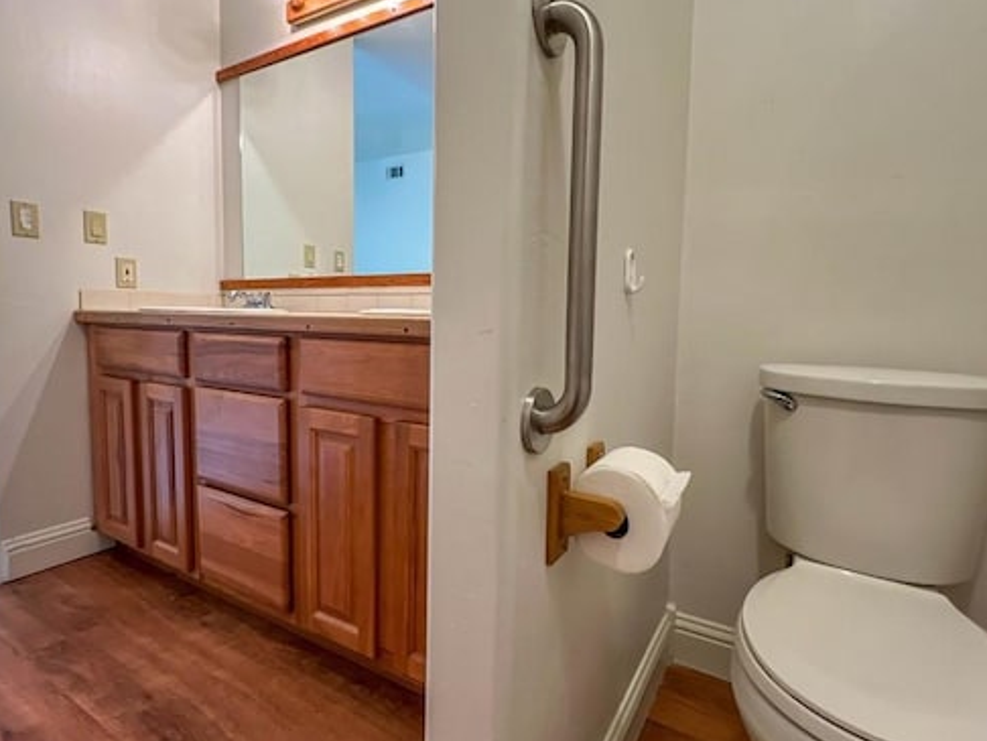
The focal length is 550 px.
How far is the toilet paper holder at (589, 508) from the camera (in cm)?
72.5
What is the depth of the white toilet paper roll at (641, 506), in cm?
73.1
